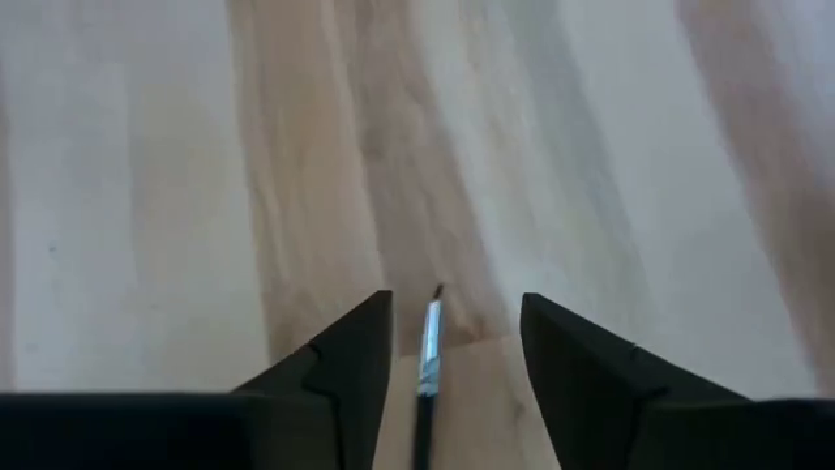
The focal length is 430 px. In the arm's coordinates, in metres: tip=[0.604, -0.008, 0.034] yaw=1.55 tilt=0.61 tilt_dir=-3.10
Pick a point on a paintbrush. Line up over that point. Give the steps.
Paintbrush: at (427, 345)
Where the gripper would land: (454, 318)
Error right in the picture ≈ -0.009 m
Error up in the picture ≈ -0.009 m
Picture right, in the arm's axes = (cos(yaw), sin(yaw)) = (cos(1.55), sin(1.55)) = (0.021, 1.000)
Picture up, in the arm's axes = (-sin(yaw), cos(yaw)) = (-1.000, 0.021)
Move = error right × picture right + error up × picture up = -0.009 × (0.021, 1.000) + (-0.009) × (-1.000, 0.021) = (0.009, -0.009) m
New position = tip + move = (0.604, -0.008) + (0.009, -0.009) = (0.613, -0.017) m
Length of the move = √(0.009² + (-0.009)²) = 0.013 m
Lined up before the move (within 0.02 m)? 0.013 < 0.02, so yes
